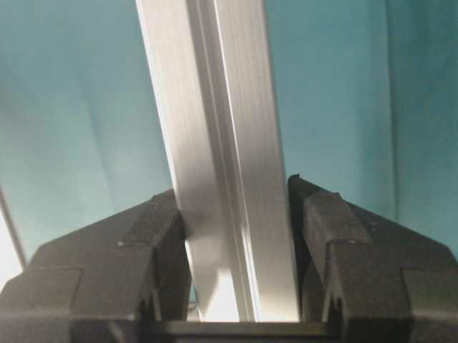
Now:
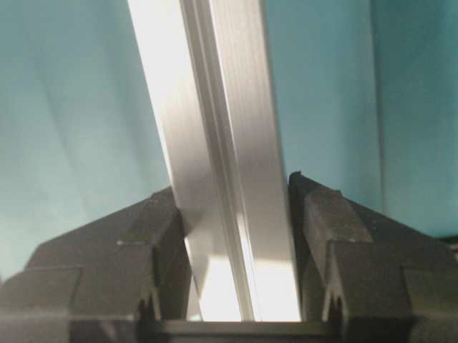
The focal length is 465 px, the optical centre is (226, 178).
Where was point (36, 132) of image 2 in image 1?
[80, 148]
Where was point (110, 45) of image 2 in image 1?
hidden
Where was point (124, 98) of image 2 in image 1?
hidden
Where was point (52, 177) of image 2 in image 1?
[90, 189]
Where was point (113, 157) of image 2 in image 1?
[145, 173]
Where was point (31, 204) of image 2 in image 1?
[69, 213]
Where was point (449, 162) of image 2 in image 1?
out of view
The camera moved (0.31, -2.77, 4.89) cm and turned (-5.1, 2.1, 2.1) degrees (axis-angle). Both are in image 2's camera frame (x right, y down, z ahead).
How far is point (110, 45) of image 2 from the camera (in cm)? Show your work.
Match in image 1: hidden, so can't triangulate
Depth by eye: about 43.8 cm
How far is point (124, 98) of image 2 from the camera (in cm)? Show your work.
Match in image 1: hidden, so can't triangulate
Depth by eye: about 45.8 cm
